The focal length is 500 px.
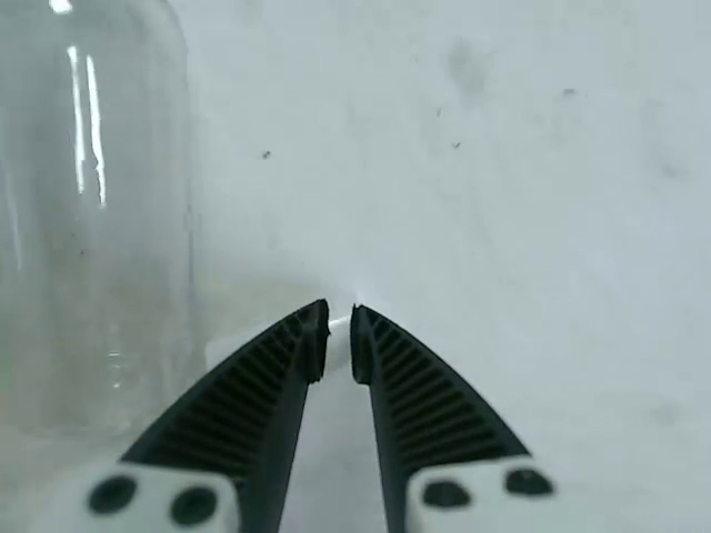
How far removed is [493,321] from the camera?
155 mm

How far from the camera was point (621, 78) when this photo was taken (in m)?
0.14

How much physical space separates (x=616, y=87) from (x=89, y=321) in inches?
6.62

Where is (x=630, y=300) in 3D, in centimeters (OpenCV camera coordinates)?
(8.2, 1.0, 15.5)

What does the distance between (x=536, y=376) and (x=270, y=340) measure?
88 millimetres

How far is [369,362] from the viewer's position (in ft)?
0.40

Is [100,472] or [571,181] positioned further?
[571,181]

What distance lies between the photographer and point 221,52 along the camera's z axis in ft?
0.45

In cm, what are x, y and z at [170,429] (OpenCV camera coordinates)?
(-3.5, 2.9, 9.0)

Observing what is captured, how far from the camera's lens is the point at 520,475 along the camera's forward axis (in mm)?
78

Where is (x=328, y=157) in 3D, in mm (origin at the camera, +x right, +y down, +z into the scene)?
(-11, -32, 144)

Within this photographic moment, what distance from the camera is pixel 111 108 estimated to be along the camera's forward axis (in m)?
0.14

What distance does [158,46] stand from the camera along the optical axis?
138mm

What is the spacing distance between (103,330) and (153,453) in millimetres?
80

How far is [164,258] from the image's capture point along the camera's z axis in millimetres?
148

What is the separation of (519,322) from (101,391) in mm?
130

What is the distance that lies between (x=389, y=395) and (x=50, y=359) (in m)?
0.11

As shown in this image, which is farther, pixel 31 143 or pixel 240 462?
pixel 31 143

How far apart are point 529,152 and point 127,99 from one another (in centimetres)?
11.4

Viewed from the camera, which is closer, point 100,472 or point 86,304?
point 100,472

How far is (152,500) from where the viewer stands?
0.07 meters
